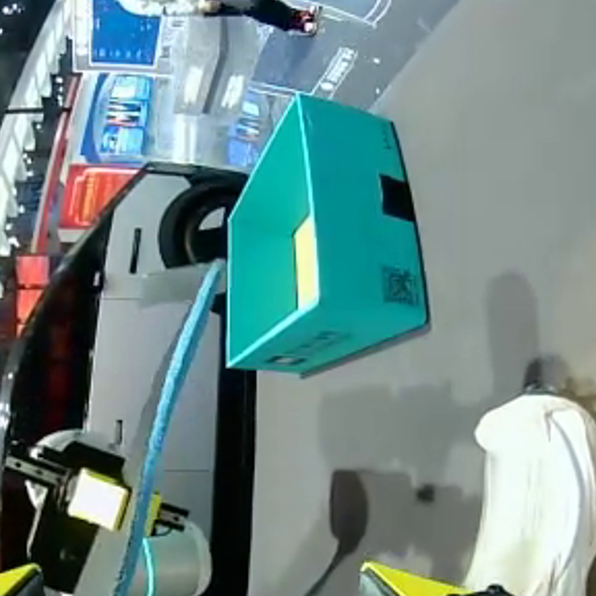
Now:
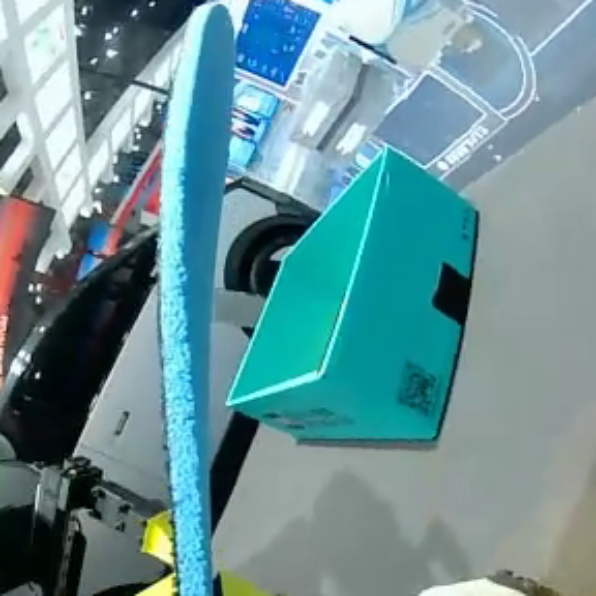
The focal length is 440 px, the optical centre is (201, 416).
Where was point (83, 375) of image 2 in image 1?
[62, 404]
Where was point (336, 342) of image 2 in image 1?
[319, 269]
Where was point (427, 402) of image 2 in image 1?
[409, 294]
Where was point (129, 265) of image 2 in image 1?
[68, 285]
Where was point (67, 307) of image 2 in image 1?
[26, 346]
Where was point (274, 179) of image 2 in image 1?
[172, 154]
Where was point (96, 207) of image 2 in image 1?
[13, 243]
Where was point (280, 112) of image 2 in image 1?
[156, 91]
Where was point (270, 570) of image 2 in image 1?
[322, 496]
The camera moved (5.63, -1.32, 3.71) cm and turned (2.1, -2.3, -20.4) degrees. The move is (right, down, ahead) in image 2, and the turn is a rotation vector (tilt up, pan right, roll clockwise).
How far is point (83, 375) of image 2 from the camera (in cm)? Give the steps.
In image 1: (62, 404)
Lens distortion: small
Corrected for the turn = (62, 404) rotated by (-2.1, 2.3, 20.4) degrees = (91, 376)
Disparity in x = 91 − 83 = 8 px, too small to triangulate
Estimated depth ≈ 267.6 cm
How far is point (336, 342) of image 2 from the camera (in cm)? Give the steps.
In image 1: (319, 269)
Lens distortion: too large to triangulate
Estimated depth ≈ 36.3 cm
